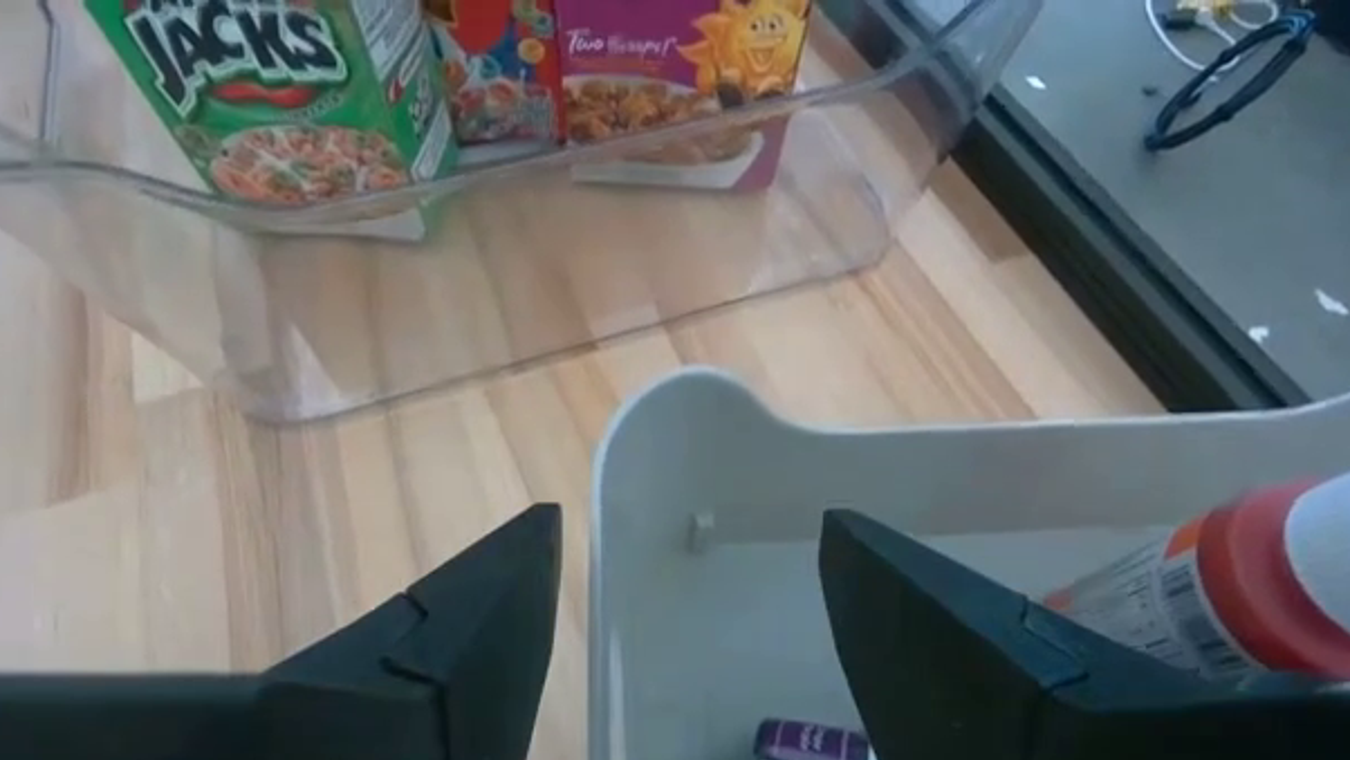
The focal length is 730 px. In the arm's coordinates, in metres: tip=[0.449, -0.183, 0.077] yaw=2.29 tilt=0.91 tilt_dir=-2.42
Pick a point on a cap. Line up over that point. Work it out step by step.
Cap: pixel (1324, 518)
Spot straight below the gripper: (682, 658)
Error right in the picture ≈ 0.087 m
Error up in the picture ≈ -0.001 m
Picture right, in the arm's axes = (cos(yaw), sin(yaw)) = (cos(2.29), sin(2.29)) = (-0.659, 0.752)
Picture up, in the arm's axes = (-sin(yaw), cos(yaw)) = (-0.752, -0.659)
Move = error right * picture right + error up * picture up = 0.087 * (-0.659, 0.752) + (-0.001) * (-0.752, -0.659) = (-0.057, 0.066) m
Goal = tip + move = (0.449, -0.183) + (-0.057, 0.066) = (0.392, -0.117) m
Distance to move = sqrt((-0.057)^2 + 0.066^2) = 0.087 m
Lined up before the move (within 0.02 m)? 0.087 >= 0.02, so no
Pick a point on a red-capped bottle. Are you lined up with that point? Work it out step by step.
Red-capped bottle: pixel (1234, 601)
Spot straight below the gripper: (682, 658)
Error right in the picture ≈ 0.083 m
Error up in the picture ≈ -0.008 m, after correcting for the viewing angle (in raw pixels, the point is above the landing spot)
Picture right, in the arm's axes = (cos(yaw), sin(yaw)) = (cos(2.29), sin(2.29)) = (-0.659, 0.752)
Picture up, in the arm's axes = (-sin(yaw), cos(yaw)) = (-0.752, -0.659)
Move = error right * picture right + error up * picture up = 0.083 * (-0.659, 0.752) + (-0.008) * (-0.752, -0.659) = (-0.049, 0.068) m
Goal = tip + move = (0.449, -0.183) + (-0.049, 0.068) = (0.400, -0.115) m
Distance to move = sqrt((-0.049)^2 + 0.068^2) = 0.084 m
Lined up (within 0.02 m)? 0.084 >= 0.02, so no
